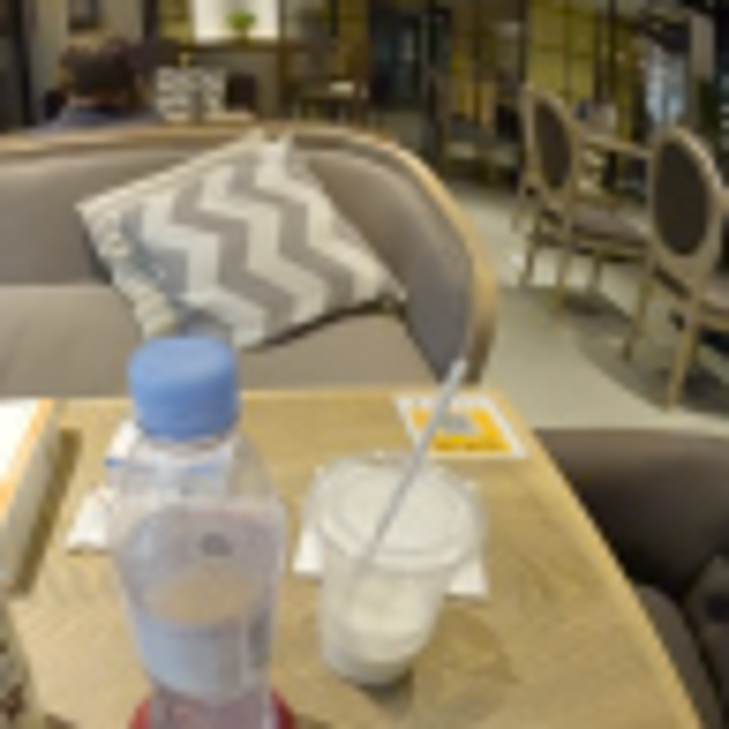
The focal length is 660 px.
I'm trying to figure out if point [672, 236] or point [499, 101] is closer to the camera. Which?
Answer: Point [672, 236].
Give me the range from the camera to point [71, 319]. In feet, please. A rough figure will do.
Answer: About 4 ft.
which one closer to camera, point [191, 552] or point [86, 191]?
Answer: Point [191, 552].
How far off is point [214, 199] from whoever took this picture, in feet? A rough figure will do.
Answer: About 4 ft.
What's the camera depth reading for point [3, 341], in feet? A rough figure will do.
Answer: About 4 ft.
